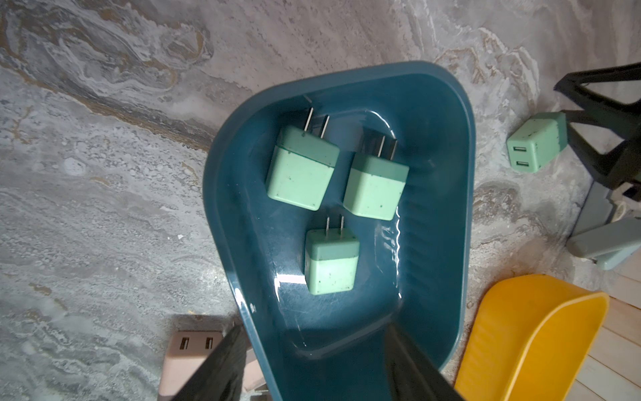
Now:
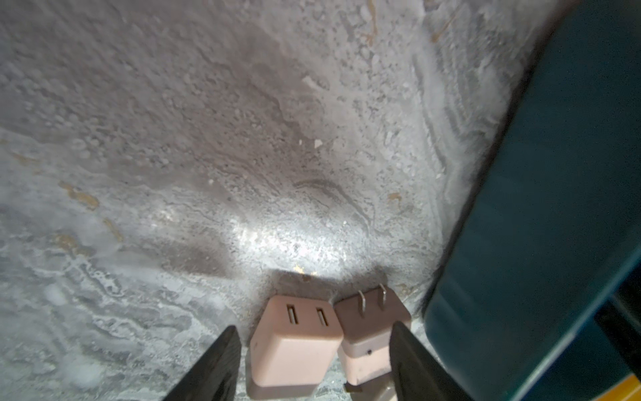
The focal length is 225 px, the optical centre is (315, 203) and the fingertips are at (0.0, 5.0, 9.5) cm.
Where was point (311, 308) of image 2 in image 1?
[202, 338]
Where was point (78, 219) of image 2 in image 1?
[40, 301]
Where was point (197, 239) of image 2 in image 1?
[114, 302]
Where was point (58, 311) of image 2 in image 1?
[30, 358]
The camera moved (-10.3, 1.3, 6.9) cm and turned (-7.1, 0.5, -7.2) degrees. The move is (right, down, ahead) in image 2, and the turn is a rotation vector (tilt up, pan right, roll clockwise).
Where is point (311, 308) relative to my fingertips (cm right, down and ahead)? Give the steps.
In image 1: (202, 338)
Lens distortion: small
Without the rotation = (202, 338) rotated by (7.1, -0.5, 7.2) degrees = (193, 289)
Shift in x = 193 - 311 = -118 px
Pixels from centre = 193 - 315 = -122 px
Depth = (focal length * move right - pixels from centre * move ahead) / shift = (225 * (-10.3) - (-122) * 6.9) / (-118) = (-2317.5 - (-841.8)) / (-118) = -1475.7 / (-118) = 12.5 cm
Right of the camera ~ -0.2 cm
Down from the camera ~ 5.5 cm
From the fingertips = (right, down, depth) - fingertips = (-0.2, 5.5, 12.5) - (0.0, 5.0, 9.5) = (-0.2, 0.5, 3.0) cm
If I closed now, would that point be between the fingertips? no
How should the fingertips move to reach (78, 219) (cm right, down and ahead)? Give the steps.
In image 1: (40, 301)
Lens distortion: small, but non-square pixels can throw off triangulation
Estimated depth ~ 8.2 cm
Right of the camera = (x - centre x) * depth / focal length = (78 - 315) * 8.2 / 225 = -8.6 cm
Down from the camera = (y - centre y) * depth / focal length = (219 - 203) * 8.2 / 225 = 0.6 cm
From the fingertips = (right, down, depth) - fingertips = (-8.6, 0.6, 8.2) - (0.0, 5.0, 9.5) = (-8.6, -4.4, -1.3) cm
If I closed now, would that point be between the fingertips? no
